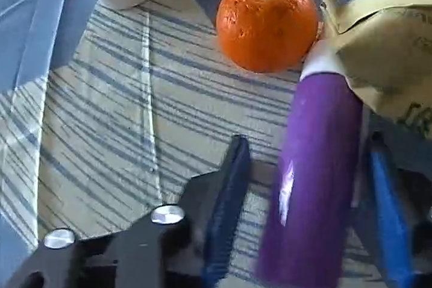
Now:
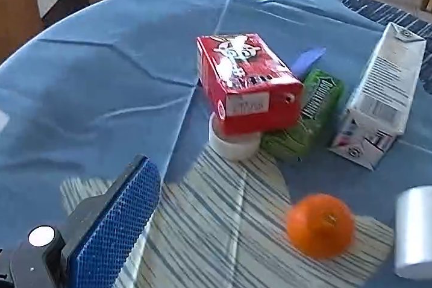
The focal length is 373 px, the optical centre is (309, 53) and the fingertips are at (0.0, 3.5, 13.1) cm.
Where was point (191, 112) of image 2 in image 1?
out of view
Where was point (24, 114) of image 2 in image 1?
out of view
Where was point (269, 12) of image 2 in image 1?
out of view
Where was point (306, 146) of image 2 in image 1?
out of view
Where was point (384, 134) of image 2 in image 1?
out of view
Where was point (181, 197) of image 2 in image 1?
[73, 78]
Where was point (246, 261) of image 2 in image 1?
[169, 134]
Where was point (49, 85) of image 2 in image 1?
out of view
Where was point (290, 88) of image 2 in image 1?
out of view
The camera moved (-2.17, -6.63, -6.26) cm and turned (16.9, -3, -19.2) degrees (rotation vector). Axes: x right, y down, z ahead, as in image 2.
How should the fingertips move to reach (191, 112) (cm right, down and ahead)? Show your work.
Match in image 1: out of view, so can't triangulate
Depth ≈ 24.3 cm
Right of the camera ≈ -8.0 cm
Down from the camera ≈ 4.0 cm
From the fingertips = (right, down, depth) − fingertips = (-8.0, 4.0, 24.3) − (0.0, 3.5, 13.1) = (-8.0, 0.5, 11.2) cm
Between the fingers? no
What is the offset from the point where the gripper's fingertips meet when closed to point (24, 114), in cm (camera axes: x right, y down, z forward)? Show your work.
Match in image 1: out of view, so can't triangulate
Depth ≈ 19.0 cm
Right of the camera ≈ -18.8 cm
Down from the camera ≈ 4.0 cm
From the fingertips = (right, down, depth) − fingertips = (-18.8, 4.0, 19.0) − (0.0, 3.5, 13.1) = (-18.8, 0.5, 5.9) cm
Between the fingers? no
